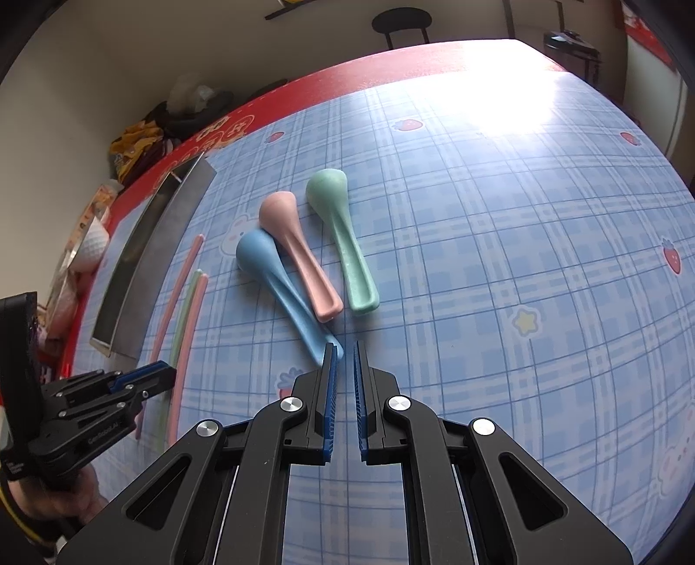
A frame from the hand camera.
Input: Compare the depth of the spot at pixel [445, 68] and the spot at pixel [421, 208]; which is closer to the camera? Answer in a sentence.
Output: Pretty sure it's the spot at pixel [421, 208].
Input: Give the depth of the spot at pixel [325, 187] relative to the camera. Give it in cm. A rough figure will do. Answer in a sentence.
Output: It's 19 cm away.
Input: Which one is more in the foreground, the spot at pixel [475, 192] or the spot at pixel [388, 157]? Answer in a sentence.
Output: The nearer one is the spot at pixel [475, 192].
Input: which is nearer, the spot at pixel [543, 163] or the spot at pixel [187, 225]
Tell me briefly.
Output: Closer: the spot at pixel [543, 163]
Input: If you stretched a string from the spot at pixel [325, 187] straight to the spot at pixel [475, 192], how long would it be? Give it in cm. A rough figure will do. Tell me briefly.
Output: Close to 11 cm.
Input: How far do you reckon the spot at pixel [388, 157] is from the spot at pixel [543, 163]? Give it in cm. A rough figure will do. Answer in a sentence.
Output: My estimate is 14 cm.
